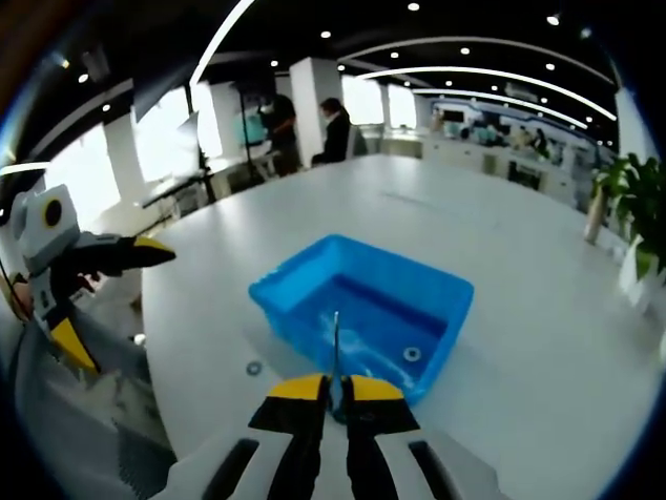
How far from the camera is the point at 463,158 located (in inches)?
80.01

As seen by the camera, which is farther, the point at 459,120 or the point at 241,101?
the point at 459,120

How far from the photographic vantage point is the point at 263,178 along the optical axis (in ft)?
7.884

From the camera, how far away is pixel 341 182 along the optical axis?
0.685m

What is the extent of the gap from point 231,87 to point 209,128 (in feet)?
7.745

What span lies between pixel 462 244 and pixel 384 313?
0.208m

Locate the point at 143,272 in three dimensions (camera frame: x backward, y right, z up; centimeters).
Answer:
(-35.8, -41.6, -4.0)

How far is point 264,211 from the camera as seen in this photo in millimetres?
533

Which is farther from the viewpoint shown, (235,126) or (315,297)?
(235,126)

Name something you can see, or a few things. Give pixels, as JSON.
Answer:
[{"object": "tweezers", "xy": [336, 337]}]

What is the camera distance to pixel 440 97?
439.0cm

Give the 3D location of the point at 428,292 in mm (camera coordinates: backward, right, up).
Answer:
(-197, 91, -40)

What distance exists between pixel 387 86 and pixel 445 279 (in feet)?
20.332

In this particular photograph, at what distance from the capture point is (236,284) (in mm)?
294

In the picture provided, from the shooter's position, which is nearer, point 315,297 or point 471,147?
point 315,297

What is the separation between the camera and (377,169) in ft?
2.668

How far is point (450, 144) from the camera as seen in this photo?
210.0 cm

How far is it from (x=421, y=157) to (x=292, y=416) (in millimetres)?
3318
